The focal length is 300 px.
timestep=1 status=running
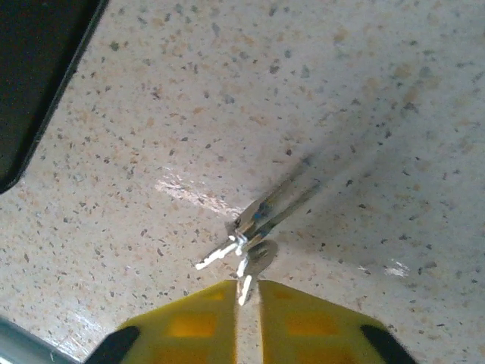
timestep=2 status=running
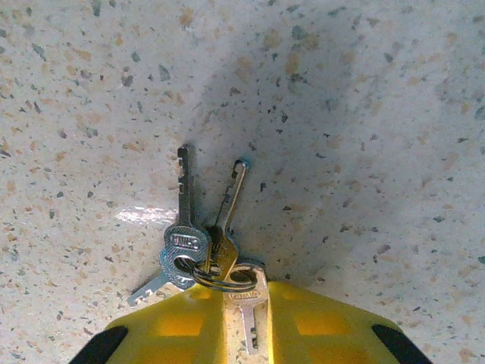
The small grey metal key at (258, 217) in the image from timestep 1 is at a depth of 0.111 m.
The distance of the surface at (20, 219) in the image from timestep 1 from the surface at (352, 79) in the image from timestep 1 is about 0.182 m.
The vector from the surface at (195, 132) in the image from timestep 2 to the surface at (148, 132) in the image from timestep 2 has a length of 0.013 m.
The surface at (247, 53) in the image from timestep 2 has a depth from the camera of 0.068 m.
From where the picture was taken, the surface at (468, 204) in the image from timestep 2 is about 0.075 m away.
